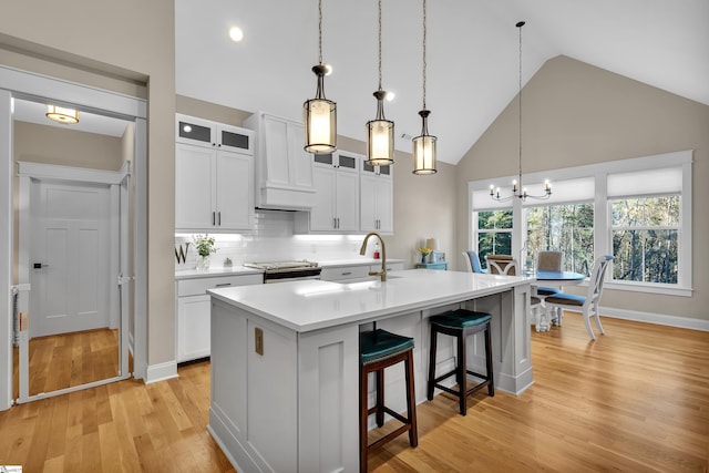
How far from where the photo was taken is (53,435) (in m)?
2.21

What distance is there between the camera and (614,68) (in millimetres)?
4969

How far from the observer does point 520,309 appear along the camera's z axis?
285 centimetres

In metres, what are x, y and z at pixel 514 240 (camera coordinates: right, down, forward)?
(3.06, 0.08, 6.55)

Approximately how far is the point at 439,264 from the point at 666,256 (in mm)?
3275

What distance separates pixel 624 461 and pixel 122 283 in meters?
4.04

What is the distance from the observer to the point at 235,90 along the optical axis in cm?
417

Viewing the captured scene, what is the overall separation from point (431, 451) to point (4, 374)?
3064 millimetres

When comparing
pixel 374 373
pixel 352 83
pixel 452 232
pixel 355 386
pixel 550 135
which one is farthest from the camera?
pixel 452 232

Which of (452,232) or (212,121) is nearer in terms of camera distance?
(212,121)

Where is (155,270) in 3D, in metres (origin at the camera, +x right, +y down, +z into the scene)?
(-1.78, 0.31, 3.07)

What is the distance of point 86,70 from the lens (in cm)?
284

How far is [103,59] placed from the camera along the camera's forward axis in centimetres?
279

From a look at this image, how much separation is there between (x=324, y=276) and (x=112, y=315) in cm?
266

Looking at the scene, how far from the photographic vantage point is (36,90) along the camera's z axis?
2.62 m

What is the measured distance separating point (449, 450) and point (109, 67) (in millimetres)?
3835

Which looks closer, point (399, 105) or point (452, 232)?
point (399, 105)

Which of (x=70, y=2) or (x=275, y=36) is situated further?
(x=275, y=36)

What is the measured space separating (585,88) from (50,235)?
7718mm

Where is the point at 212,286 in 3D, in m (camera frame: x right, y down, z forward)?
(-1.47, 0.51, 3.53)

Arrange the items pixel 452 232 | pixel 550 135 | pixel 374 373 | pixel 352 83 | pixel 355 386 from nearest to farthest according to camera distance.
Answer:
pixel 355 386 → pixel 374 373 → pixel 352 83 → pixel 550 135 → pixel 452 232

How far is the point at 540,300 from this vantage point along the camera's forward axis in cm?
440

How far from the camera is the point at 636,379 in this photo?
10.0 ft
